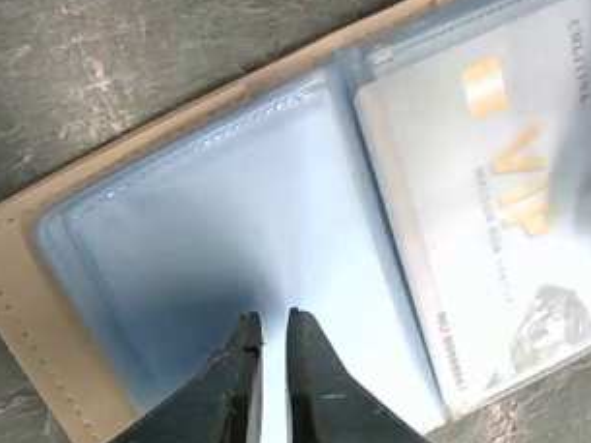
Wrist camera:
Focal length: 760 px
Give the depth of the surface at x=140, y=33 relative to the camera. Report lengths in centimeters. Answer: 12.9 cm
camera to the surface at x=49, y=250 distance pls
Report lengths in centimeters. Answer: 12.9 cm
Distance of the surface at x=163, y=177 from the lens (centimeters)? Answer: 13.5 cm
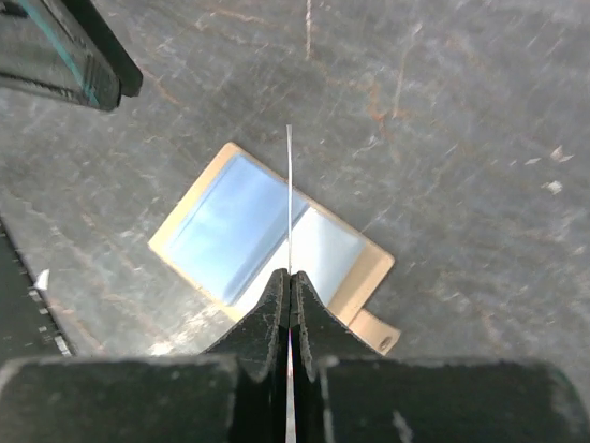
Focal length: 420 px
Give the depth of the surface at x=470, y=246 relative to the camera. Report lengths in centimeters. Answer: 28.9 cm
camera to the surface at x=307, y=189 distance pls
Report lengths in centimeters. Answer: 32.0 cm
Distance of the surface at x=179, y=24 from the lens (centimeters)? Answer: 38.1 cm
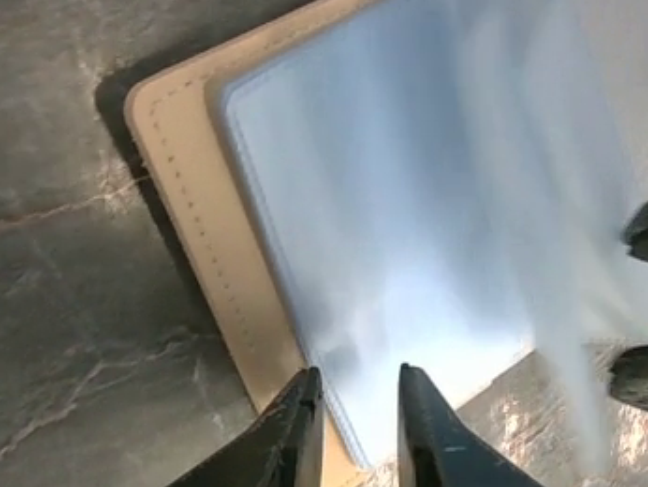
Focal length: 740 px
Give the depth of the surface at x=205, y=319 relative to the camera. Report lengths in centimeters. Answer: 14.3 cm
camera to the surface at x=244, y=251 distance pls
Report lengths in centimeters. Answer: 14.0 cm
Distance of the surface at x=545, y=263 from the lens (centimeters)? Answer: 18.7 cm
